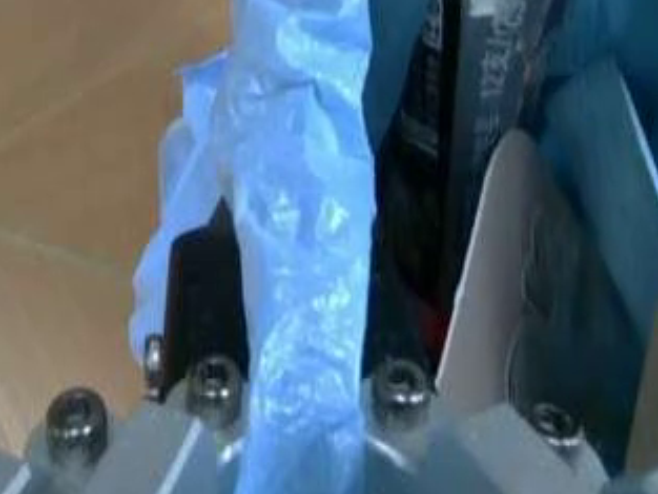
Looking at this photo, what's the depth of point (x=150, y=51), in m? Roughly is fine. 0.58 m
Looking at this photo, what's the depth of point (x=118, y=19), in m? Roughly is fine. 0.58 m
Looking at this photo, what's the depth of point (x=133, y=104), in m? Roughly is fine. 0.56 m
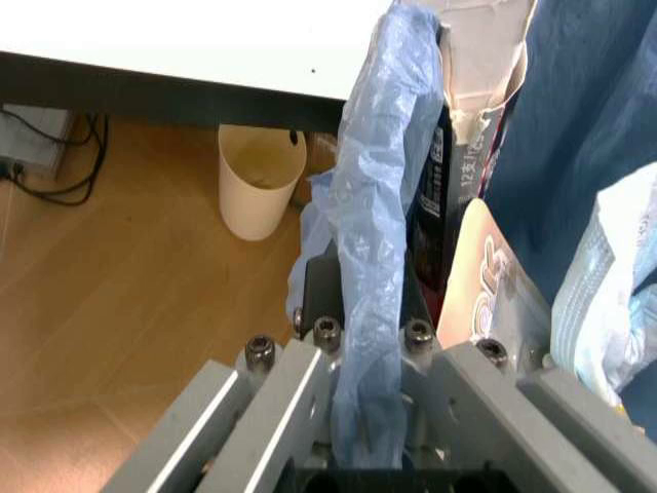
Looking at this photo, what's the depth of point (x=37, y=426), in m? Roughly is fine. 0.68 m
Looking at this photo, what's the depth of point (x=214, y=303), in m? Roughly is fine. 0.89 m
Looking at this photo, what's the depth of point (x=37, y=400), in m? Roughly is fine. 0.70 m
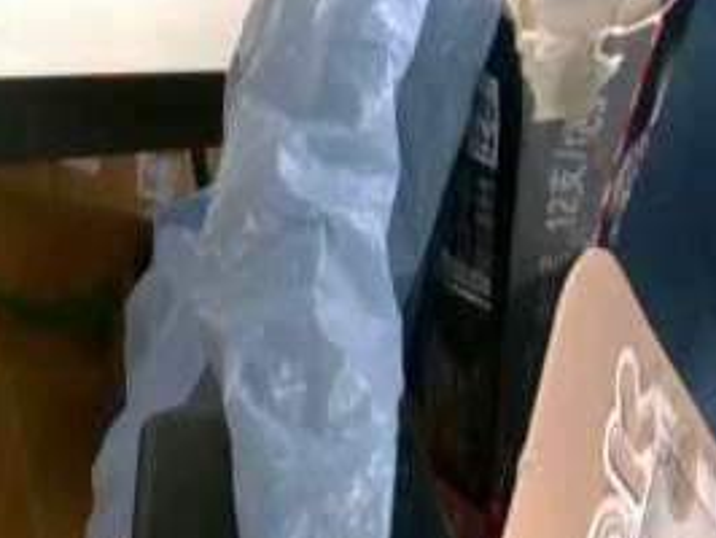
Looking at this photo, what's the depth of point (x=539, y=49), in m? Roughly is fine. 0.11 m
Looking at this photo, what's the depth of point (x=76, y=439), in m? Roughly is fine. 0.95 m
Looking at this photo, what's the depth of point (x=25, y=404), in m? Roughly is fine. 0.93 m
